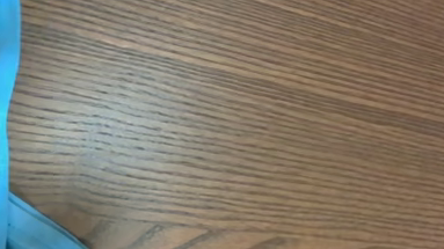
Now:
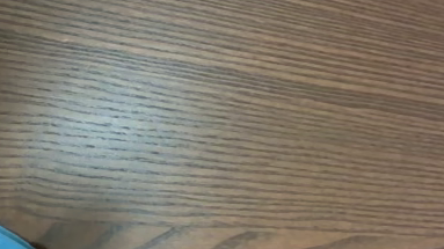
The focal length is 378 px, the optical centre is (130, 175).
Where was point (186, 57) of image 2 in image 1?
[231, 68]
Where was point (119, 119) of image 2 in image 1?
[169, 124]
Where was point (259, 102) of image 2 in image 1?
[294, 115]
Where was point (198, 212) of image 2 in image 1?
[234, 216]
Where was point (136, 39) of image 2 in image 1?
[187, 49]
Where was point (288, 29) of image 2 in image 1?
[324, 47]
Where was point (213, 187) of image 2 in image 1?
[249, 193]
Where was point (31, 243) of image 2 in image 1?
[79, 239]
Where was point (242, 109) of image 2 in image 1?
[279, 120]
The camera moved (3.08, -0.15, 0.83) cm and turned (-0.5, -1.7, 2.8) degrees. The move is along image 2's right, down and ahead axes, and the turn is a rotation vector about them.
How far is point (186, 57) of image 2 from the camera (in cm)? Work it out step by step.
In image 1: (231, 68)
Lens distortion: small
Corrected for the turn = (231, 68) rotated by (0.5, 1.7, -2.8) degrees = (238, 58)
Parallax in x = 238 - 186 = 52 px
Pixels from centre = 238 - 130 = 108 px
Depth = (focal length * move right - pixels from centre * move ahead) / parallax = (378 * 3.08 - 108 * 0.83) / 52 = (1164.24 - 89.64) / 52 = 1074.6 / 52 = 20.7 cm
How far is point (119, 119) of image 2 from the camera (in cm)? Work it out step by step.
In image 1: (169, 124)
Lens distortion: small
Corrected for the turn = (169, 124) rotated by (0.5, 1.7, -2.8) degrees = (178, 118)
Parallax in x = 178 - 119 = 59 px
Pixels from centre = 178 - 130 = 48 px
Depth = (focal length * move right - pixels from centre * move ahead) / parallax = (378 * 3.08 - 48 * 0.83) / 59 = (1164.24 - 39.84) / 59 = 1124.4 / 59 = 19.1 cm
